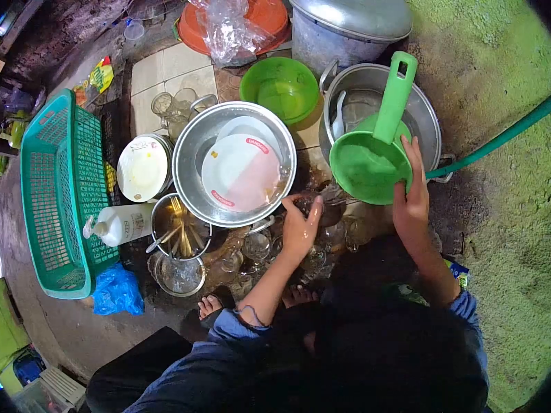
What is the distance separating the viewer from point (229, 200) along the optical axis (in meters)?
0.523

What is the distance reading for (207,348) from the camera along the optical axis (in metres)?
0.276

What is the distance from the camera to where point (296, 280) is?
1.984 ft

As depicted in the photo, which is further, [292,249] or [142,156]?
[142,156]

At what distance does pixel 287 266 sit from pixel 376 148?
295mm

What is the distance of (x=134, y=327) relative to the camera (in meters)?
0.566

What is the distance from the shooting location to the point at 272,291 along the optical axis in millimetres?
368

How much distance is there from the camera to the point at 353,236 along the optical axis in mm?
587

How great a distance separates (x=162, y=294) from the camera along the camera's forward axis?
0.627 m

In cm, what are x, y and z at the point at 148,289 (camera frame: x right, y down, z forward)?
(-45.2, 30.3, 62.2)

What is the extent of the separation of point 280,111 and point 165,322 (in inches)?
31.52

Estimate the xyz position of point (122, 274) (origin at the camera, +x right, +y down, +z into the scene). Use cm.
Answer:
(-49.9, 22.7, 53.6)

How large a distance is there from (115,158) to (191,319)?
589mm

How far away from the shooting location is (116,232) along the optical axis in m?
0.412

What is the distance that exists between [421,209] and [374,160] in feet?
0.529

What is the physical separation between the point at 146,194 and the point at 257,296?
0.446m

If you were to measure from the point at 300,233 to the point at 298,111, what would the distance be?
0.407m

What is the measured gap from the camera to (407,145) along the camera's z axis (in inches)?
10.02

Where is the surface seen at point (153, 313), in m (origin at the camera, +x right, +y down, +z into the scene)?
(-0.414, 0.370, 0.571)
